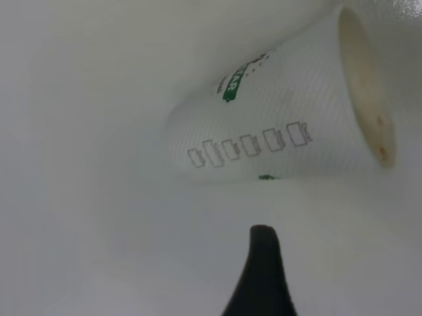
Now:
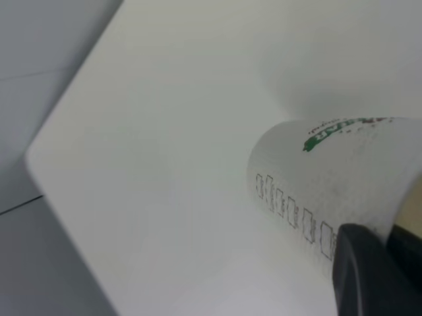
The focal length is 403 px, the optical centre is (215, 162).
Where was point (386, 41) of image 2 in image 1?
[201, 27]
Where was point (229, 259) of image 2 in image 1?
[67, 258]
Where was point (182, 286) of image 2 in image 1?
[19, 292]
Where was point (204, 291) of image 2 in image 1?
[42, 297]
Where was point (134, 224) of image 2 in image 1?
out of view
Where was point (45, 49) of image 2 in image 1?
out of view
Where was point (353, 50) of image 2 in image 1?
[173, 34]
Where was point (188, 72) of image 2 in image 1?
[16, 50]
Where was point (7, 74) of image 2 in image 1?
out of view
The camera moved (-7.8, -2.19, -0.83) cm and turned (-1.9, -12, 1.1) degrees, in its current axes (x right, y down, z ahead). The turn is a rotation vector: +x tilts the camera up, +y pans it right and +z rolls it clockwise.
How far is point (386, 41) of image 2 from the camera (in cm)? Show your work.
Same point in image 1: (201, 27)
Lens distortion: small
Without the rotation = (201, 27) rotated by (1.9, 12, -1.1) degrees = (284, 9)
Disparity in x = 284 - 386 = -102 px
Pixels from centre = 284 - 215 = 69 px
Depth = (focal length × move right - pixels from centre × move ahead) / disparity = (403 × (-7.8) - 69 × (-0.83)) / (-102) = (-3143.4 - (-57.27)) / (-102) = -3086.13 / (-102) = 30.3 cm
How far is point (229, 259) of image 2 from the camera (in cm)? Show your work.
Same point in image 1: (67, 258)
Lens distortion: small
Without the rotation = (67, 258) rotated by (1.9, 12, -1.1) degrees = (159, 241)
Disparity in x = 159 - 229 = -70 px
Pixels from centre = 159 - 215 = -56 px
Depth = (focal length × move right - pixels from centre × move ahead) / disparity = (403 × (-7.8) - (-56) × (-0.83)) / (-70) = (-3143.4 - 46.48) / (-70) = -3189.88 / (-70) = 45.6 cm
